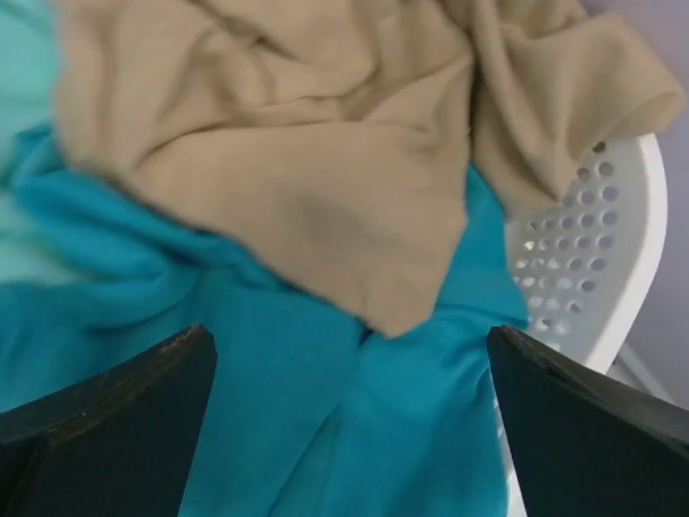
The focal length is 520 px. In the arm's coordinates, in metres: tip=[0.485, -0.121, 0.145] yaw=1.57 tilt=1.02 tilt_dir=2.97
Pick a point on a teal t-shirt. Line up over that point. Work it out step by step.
Teal t-shirt: at (319, 400)
Going straight down, the gripper lands at: (314, 337)
Offset right in the image ≈ 0.002 m
Offset up in the image ≈ -0.024 m
Image right, in the arm's axes = (cos(yaw), sin(yaw)) = (cos(1.57), sin(1.57)) = (0.001, 1.000)
Image up, in the arm's axes = (-sin(yaw), cos(yaw)) = (-1.000, 0.001)
Move = offset right × image right + offset up × image up = 0.002 × (0.001, 1.000) + (-0.024) × (-1.000, 0.001) = (0.024, 0.002) m
Goal = tip + move = (0.485, -0.121) + (0.024, 0.002) = (0.509, -0.119) m
Distance to move = √(0.024² + 0.002²) = 0.024 m
Lined up before the move (within 0.02 m)? 0.024 ≥ 0.02, so no
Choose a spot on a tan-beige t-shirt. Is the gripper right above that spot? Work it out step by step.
Tan-beige t-shirt: at (306, 125)
Going straight down, the gripper lands at: (314, 337)
Offset right in the image ≈ -0.006 m
Offset up in the image ≈ 0.080 m
Image right, in the arm's axes = (cos(yaw), sin(yaw)) = (cos(1.57), sin(1.57)) = (0.001, 1.000)
Image up, in the arm's axes = (-sin(yaw), cos(yaw)) = (-1.000, 0.001)
Move = offset right × image right + offset up × image up = -0.006 × (0.001, 1.000) + 0.080 × (-1.000, 0.001) = (-0.080, -0.006) m
Goal = tip + move = (0.485, -0.121) + (-0.080, -0.006) = (0.405, -0.127) m
Distance to move = √((-0.080)² + (-0.006)²) = 0.080 m
Lined up (within 0.02 m)? 0.080 ≥ 0.02, so no
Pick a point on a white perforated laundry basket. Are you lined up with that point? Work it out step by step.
White perforated laundry basket: at (593, 255)
Going straight down, the gripper lands at: (314, 337)
Offset right in the image ≈ 0.137 m
Offset up in the image ≈ 0.039 m
Image right, in the arm's axes = (cos(yaw), sin(yaw)) = (cos(1.57), sin(1.57)) = (0.001, 1.000)
Image up, in the arm's axes = (-sin(yaw), cos(yaw)) = (-1.000, 0.001)
Move = offset right × image right + offset up × image up = 0.137 × (0.001, 1.000) + 0.039 × (-1.000, 0.001) = (-0.039, 0.137) m
Goal = tip + move = (0.485, -0.121) + (-0.039, 0.137) = (0.446, 0.016) m
Distance to move = √((-0.039)² + 0.137²) = 0.142 m
Lined up (within 0.02 m)? 0.142 ≥ 0.02, so no
